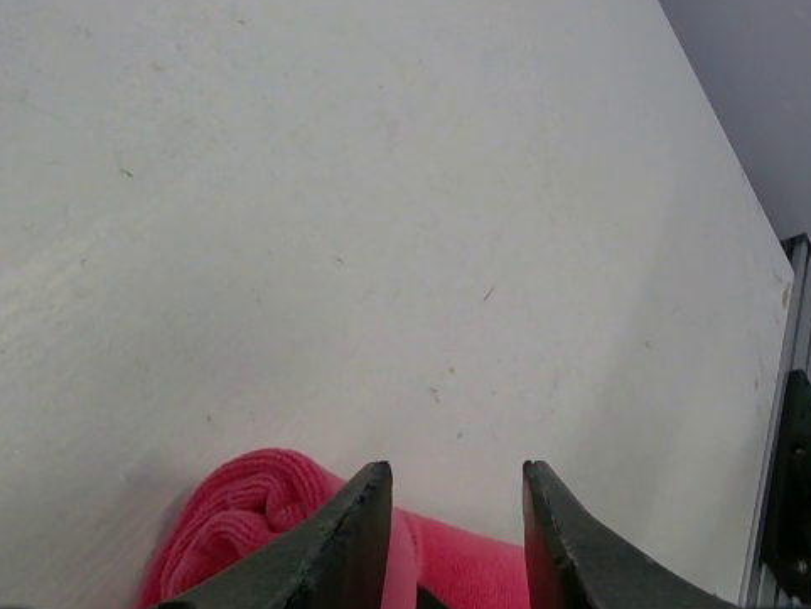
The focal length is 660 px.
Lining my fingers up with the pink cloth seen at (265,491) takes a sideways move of 51 mm to the left.
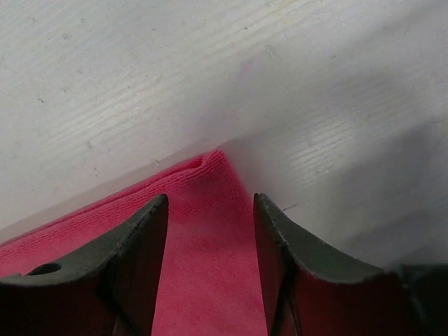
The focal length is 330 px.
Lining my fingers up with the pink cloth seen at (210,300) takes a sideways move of 4 mm to the left.
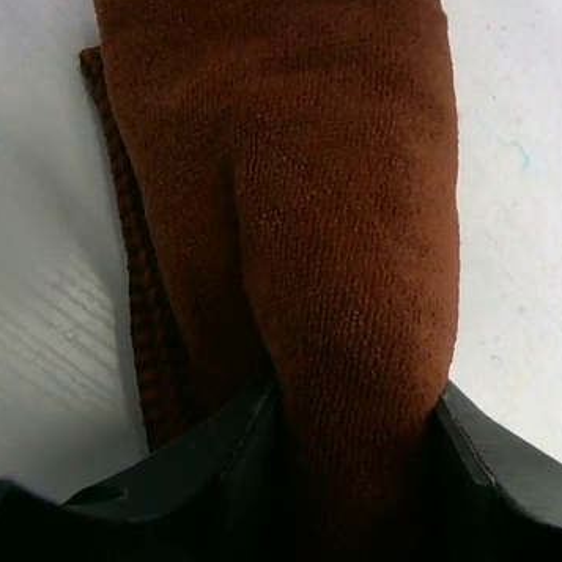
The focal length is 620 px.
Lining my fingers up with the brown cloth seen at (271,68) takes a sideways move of 18 mm to the left.
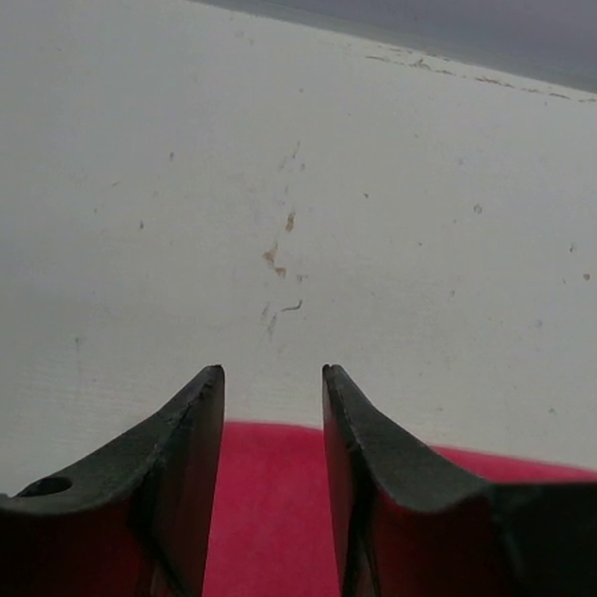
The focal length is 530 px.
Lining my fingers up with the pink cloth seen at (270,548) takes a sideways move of 12 mm to the left.
